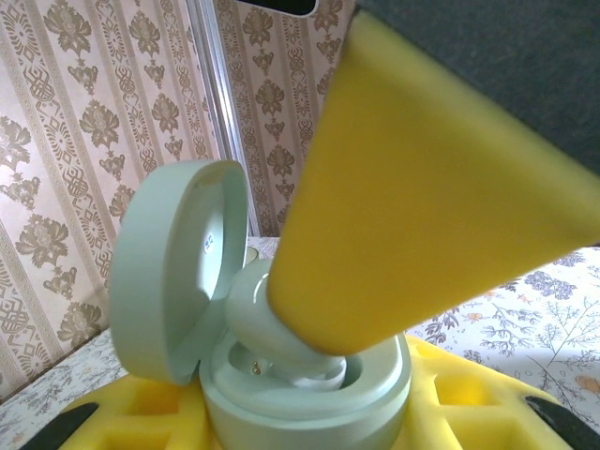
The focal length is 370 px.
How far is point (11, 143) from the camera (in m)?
0.457
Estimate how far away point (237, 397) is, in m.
0.055
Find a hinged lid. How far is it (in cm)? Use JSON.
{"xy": [157, 239], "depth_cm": 5.0}
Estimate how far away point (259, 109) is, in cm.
78.2
